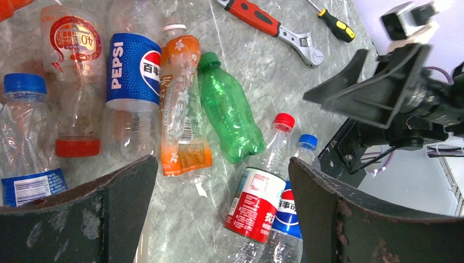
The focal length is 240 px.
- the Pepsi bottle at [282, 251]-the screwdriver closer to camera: The Pepsi bottle
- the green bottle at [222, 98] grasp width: 6 centimeters
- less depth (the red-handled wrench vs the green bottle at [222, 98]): The green bottle
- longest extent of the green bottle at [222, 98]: 15 centimeters
